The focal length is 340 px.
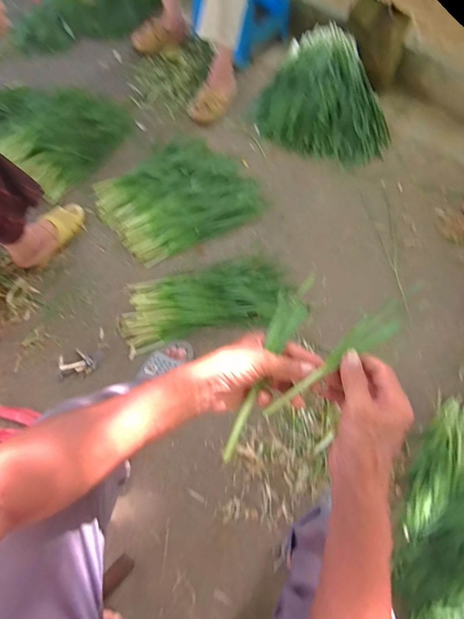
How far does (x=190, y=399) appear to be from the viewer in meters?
0.358

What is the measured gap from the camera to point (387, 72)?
4.250 feet

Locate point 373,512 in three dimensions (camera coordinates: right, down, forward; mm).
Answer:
(125, 179, 298)

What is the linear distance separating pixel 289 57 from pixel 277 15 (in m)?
0.172

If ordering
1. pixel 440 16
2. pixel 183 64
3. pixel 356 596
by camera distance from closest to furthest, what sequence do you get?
pixel 356 596 < pixel 183 64 < pixel 440 16

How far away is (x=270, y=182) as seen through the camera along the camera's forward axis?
1163 millimetres

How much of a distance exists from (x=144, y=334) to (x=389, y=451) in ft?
2.379

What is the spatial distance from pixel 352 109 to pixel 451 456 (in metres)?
1.127

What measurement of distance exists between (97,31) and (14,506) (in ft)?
6.099

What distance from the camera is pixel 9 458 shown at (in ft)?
1.035

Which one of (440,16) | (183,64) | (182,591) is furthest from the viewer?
(440,16)

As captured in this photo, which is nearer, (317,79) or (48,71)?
(317,79)

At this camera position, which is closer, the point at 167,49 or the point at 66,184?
the point at 66,184

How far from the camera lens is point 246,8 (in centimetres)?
112.1

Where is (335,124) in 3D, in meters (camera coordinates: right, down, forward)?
(0.365, -0.650, 1.194)

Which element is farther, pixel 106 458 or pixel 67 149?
pixel 67 149

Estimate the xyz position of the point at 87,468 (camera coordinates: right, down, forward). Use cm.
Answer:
(-14.0, 15.4, 33.0)

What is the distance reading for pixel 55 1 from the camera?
54.50 inches

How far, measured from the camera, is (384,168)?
1.197 meters

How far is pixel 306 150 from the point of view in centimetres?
121.6

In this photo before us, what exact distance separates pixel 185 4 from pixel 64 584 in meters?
1.821

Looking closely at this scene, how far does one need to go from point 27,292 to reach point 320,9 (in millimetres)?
1495

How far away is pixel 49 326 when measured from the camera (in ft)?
3.058
